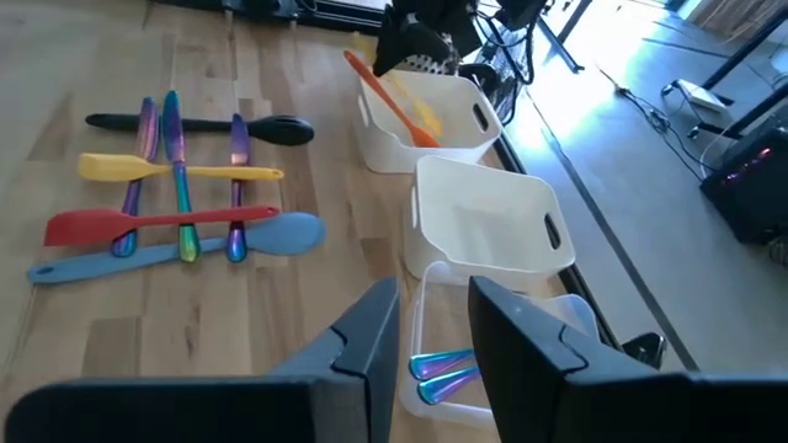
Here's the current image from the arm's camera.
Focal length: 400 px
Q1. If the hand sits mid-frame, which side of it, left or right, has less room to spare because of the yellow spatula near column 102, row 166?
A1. left

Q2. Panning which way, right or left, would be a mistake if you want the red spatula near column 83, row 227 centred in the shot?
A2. right

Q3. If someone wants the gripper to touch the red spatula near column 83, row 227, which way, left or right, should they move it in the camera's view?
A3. left

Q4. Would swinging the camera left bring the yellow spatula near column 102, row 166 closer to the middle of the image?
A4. yes

